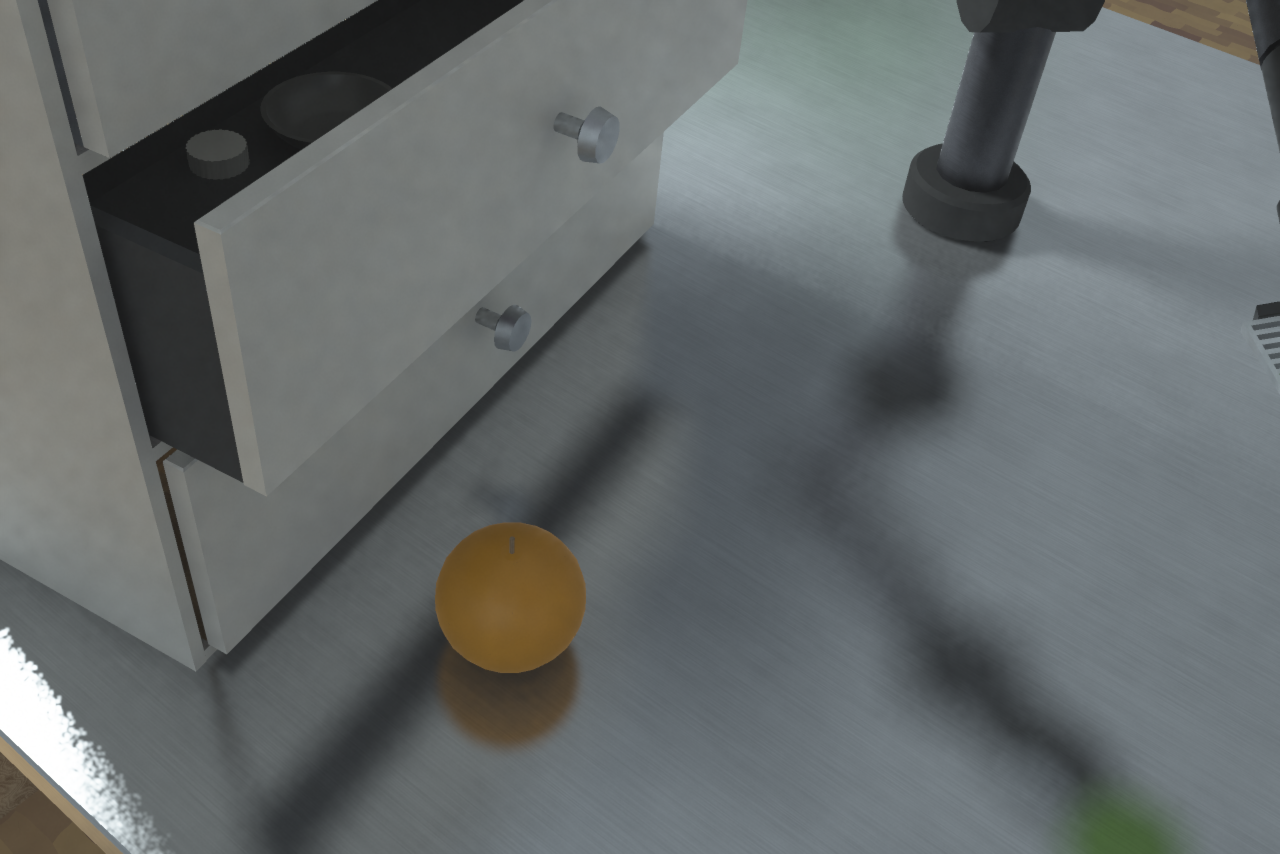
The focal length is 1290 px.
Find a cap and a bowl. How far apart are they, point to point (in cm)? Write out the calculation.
Cap: pixel (217, 154), depth ≈ 69.0 cm
Bowl: pixel (317, 104), depth ≈ 74.2 cm
Gap in the image plane ≈ 5.7 cm
Depth gap = 74.2 − 69.0 = 5.2 cm
Straight-line distance = √(gap in the image plane² + depth gap²) = √(5.7² + 5.2²) = 7.7 cm
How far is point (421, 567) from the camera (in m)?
0.71
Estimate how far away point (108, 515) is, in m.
0.59
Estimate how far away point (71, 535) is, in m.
0.63
